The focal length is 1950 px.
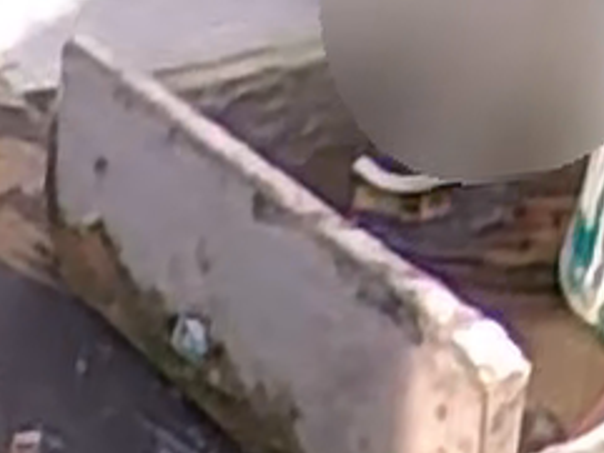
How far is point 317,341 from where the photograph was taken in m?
0.902

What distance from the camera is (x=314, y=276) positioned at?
2.928ft

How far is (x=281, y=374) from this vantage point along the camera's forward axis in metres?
0.930

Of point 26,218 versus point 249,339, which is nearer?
point 249,339

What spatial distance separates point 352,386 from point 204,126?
157mm

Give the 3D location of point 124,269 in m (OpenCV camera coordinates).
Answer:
(-0.094, 0.022, 1.026)

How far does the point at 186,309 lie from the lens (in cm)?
99.0

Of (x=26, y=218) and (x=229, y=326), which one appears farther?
(x=26, y=218)

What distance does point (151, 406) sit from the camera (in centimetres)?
100.9

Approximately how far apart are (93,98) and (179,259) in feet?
0.329

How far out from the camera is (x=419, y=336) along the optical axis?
82.9 centimetres

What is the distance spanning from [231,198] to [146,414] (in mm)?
147

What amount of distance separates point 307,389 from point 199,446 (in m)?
0.102

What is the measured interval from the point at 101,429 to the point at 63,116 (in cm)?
17.2

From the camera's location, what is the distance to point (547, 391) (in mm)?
995

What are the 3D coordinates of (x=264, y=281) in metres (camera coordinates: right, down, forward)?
(-0.018, 0.026, 0.926)

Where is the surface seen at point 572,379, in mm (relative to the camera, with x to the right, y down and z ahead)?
(138, 78, 1001)

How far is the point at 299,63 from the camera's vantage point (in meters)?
1.121

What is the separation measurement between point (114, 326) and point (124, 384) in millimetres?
34

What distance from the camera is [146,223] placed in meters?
0.991
